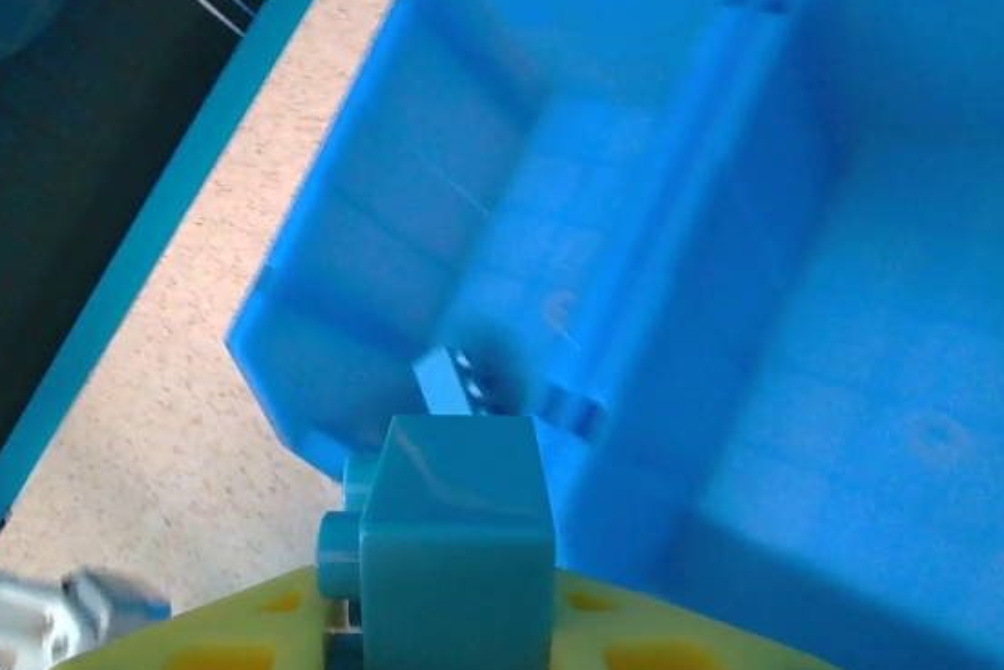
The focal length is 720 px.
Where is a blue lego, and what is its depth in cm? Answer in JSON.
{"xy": [448, 552], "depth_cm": 6.9}
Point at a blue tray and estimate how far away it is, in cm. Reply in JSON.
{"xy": [663, 156], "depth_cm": 20.8}
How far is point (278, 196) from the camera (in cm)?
48.4
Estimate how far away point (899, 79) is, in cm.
25.0
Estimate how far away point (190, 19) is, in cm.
55.6
